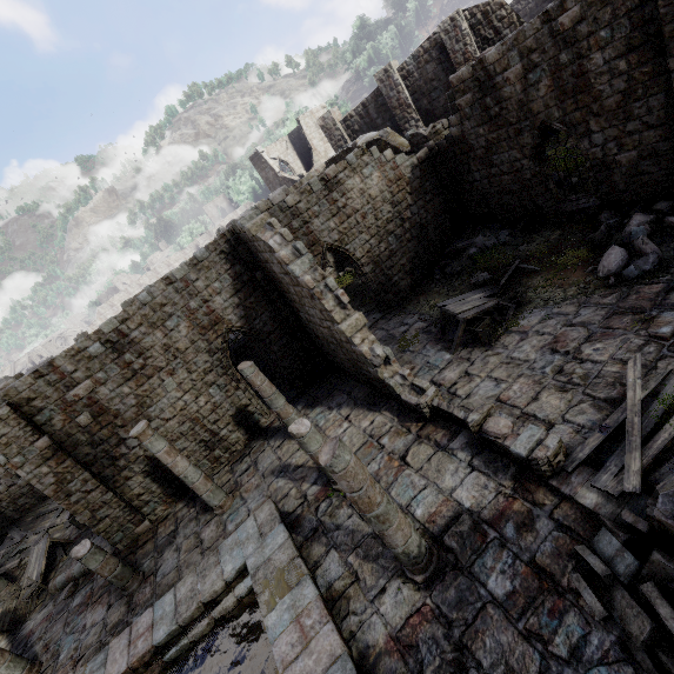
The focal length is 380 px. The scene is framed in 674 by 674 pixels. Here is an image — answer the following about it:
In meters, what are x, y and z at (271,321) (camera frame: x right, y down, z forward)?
(-2.64, -0.62, 15.18)

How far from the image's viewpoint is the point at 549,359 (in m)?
9.56

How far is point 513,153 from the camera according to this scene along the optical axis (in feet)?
45.8

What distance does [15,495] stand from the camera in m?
20.7

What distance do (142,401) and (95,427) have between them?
166 cm

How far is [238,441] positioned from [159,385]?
3829mm

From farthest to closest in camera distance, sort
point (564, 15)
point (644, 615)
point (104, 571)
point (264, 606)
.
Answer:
point (104, 571), point (564, 15), point (264, 606), point (644, 615)

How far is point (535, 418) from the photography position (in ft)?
27.5

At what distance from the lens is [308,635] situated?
698 cm

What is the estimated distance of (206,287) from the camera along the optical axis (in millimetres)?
14064

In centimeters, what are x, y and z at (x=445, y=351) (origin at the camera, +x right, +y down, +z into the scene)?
(363, 47, 1256)

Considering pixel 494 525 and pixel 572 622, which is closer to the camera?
pixel 572 622

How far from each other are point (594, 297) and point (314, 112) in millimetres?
30554

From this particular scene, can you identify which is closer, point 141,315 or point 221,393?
point 141,315

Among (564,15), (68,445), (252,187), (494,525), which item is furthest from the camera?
(252,187)

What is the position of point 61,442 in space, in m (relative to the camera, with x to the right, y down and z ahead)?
(-9.28, 3.57, 12.82)

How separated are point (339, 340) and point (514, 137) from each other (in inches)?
385

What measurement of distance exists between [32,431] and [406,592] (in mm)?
12285

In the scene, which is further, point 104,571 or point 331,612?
point 104,571

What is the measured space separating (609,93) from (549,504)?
11.2 m

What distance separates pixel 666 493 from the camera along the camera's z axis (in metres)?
4.73

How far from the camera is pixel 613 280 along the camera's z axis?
10.3 meters

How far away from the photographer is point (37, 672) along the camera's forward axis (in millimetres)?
10997
